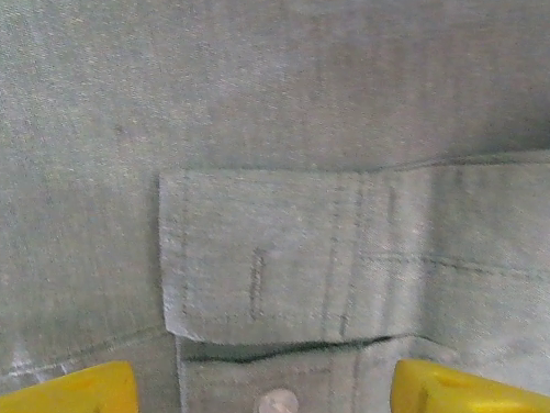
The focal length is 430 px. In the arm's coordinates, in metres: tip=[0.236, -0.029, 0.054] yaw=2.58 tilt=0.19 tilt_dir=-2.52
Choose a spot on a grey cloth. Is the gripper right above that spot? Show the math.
Grey cloth: pixel (66, 80)
Where the gripper would land: (254, 311)
Gap right in the image ≈ -0.046 m
Gap up in the image ≈ 0.064 m
Image right, in the arm's axes = (cos(yaw), sin(yaw)) = (cos(2.58), sin(2.58)) = (-0.846, 0.533)
Image up, in the arm's axes = (-sin(yaw), cos(yaw)) = (-0.533, -0.846)
Move = gap right * image right + gap up * image up = -0.046 * (-0.846, 0.533) + 0.064 * (-0.533, -0.846) = (0.005, -0.079) m
Target = tip + move = (0.236, -0.029) + (0.005, -0.079) = (0.241, -0.108) m
Length of the move = sqrt(0.005^2 + (-0.079)^2) = 0.079 m
Lined up (within 0.02 m)? 0.079 >= 0.02, so no
